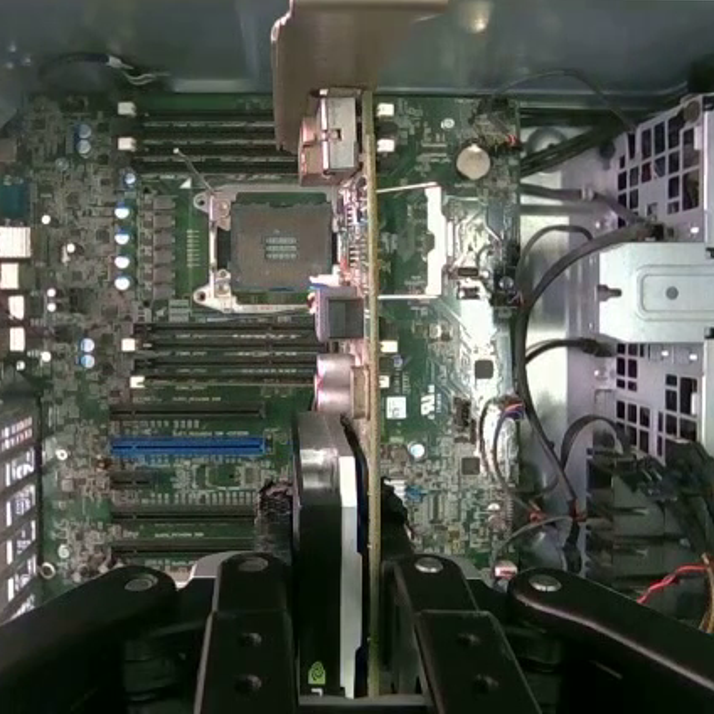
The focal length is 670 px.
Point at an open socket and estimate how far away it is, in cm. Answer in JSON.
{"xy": [273, 239], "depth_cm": 38.8}
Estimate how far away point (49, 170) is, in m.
0.39
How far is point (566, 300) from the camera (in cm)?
40.8
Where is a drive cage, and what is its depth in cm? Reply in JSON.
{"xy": [704, 292], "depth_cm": 31.7}
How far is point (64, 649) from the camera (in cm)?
8.5
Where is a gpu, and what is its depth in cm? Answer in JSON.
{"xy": [330, 477], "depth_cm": 12.5}
